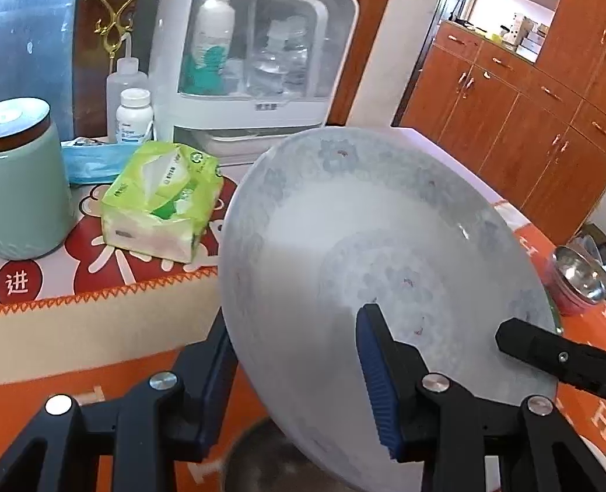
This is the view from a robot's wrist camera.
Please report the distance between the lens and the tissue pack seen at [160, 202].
34 centimeters
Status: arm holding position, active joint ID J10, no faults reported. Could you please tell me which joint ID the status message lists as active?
J10
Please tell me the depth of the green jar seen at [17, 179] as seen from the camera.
25 centimeters
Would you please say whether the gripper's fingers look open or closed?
Open
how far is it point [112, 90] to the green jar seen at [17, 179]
24 centimeters
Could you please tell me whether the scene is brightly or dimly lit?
Brightly lit
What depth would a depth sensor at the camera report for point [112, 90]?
42 centimeters
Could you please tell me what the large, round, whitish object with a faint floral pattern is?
It is a large bowl.
